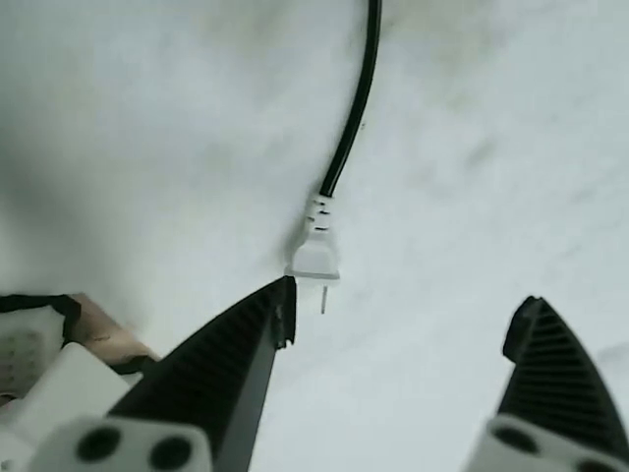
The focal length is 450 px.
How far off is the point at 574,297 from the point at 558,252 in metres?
0.027

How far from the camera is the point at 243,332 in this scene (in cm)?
10.8

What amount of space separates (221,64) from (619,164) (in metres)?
0.157

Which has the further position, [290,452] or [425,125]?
[290,452]

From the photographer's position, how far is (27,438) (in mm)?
158

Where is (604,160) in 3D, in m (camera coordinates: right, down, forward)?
(0.115, -0.027, 0.174)

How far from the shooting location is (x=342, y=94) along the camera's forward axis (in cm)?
16.6

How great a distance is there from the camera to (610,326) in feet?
0.693

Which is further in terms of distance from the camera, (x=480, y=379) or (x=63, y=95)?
(x=480, y=379)

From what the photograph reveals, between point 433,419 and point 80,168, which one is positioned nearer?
point 80,168

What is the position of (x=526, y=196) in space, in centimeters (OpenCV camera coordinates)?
(8.8, -1.4, 18.2)

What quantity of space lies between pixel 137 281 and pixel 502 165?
0.168 metres

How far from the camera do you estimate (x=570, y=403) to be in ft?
0.273

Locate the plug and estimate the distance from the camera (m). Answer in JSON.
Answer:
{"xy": [316, 254], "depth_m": 0.198}

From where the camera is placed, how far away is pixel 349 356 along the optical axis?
22.8 centimetres

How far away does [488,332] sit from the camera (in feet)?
0.707

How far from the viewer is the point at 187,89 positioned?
16.9 centimetres

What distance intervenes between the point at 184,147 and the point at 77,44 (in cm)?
5.1
